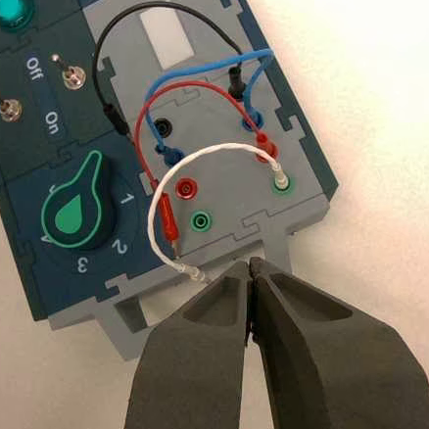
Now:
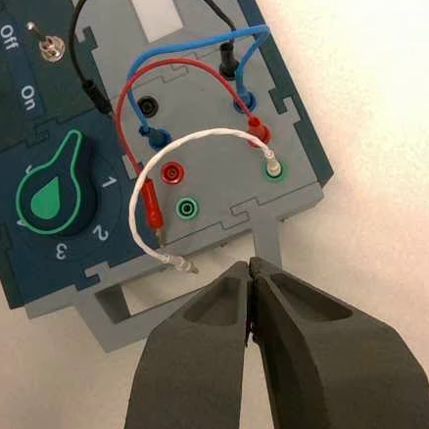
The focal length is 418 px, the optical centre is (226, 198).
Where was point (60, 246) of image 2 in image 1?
[81, 260]
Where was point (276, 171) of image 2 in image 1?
[284, 184]
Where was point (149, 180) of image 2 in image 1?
[165, 195]
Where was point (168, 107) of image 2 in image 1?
[182, 127]
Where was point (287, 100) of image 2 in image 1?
[292, 118]
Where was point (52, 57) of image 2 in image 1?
[74, 85]
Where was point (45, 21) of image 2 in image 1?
[68, 53]
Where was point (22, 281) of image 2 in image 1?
[45, 294]
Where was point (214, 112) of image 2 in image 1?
[225, 130]
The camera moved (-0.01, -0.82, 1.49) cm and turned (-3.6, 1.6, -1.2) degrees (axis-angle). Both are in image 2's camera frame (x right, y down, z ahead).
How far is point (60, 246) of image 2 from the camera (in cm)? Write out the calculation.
In image 1: (81, 260)
Lens distortion: small
With the camera's turn undone = (81, 260) rotated by (3.6, -1.6, 1.2) degrees = (68, 231)
Disparity in y = 231 − 246 = -15 px
Pixels from centre = 231 − 198 = 33 px
Depth = (focal length × move down − pixels from centre × move ahead) ÷ disparity = (418 × (-0.82) − 33 × 1.49) ÷ (-15) = (-342.76 − 49.17) ÷ (-15) = -391.93 ÷ (-15) = 26.1 cm
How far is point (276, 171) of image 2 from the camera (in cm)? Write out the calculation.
In image 1: (284, 184)
Lens distortion: small
With the camera's turn undone = (284, 184) rotated by (3.6, -1.6, 1.2) degrees = (273, 159)
Disparity in y = 159 − 171 = -12 px
Pixels from centre = 159 − 198 = -39 px
Depth = (focal length × move down − pixels from centre × move ahead) ÷ disparity = (418 × (-0.82) − (-39) × 1.49) ÷ (-12) = (-342.76 − (-58.11)) ÷ (-12) = -284.65 ÷ (-12) = 23.7 cm
